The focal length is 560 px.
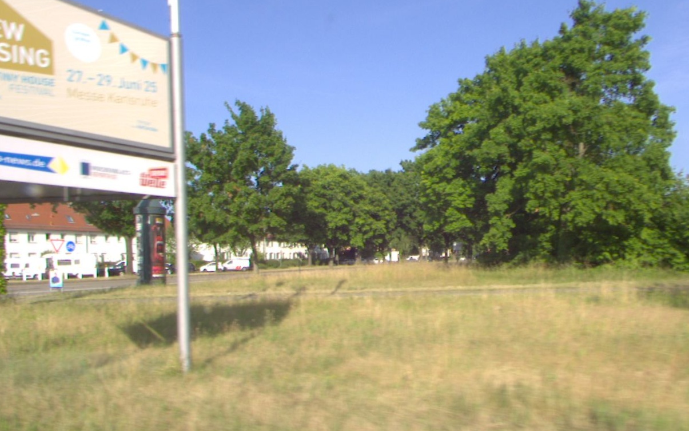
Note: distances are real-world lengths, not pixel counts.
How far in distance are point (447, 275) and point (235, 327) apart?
1722 cm

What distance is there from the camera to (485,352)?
8.66m

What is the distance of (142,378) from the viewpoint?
7.17 m

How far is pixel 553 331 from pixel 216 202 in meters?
35.2

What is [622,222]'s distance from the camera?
23.5 meters

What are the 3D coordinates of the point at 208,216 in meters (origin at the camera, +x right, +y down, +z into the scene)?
(-8.55, 0.13, 36.46)

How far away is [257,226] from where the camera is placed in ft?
118

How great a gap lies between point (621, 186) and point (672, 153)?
3287 mm

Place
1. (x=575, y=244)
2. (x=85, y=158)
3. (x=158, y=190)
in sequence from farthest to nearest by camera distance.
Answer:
(x=575, y=244) > (x=158, y=190) > (x=85, y=158)

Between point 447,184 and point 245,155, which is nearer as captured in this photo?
point 447,184

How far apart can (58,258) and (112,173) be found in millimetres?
69263

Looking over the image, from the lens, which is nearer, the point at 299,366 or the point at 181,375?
the point at 181,375

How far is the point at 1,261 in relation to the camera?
66.0ft

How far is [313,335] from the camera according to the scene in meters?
10.7

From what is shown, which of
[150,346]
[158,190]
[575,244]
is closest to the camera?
[158,190]

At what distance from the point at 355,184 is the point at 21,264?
1579 inches

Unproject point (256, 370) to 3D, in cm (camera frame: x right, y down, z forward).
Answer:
(-121, 206, 770)

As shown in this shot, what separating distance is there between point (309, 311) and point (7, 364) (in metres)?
7.68

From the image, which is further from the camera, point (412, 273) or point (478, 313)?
point (412, 273)

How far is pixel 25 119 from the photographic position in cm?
645

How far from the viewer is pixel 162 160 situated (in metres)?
8.09

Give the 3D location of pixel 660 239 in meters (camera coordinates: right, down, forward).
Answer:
(15.08, 1.07, 25.96)

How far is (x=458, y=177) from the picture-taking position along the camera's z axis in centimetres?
4054
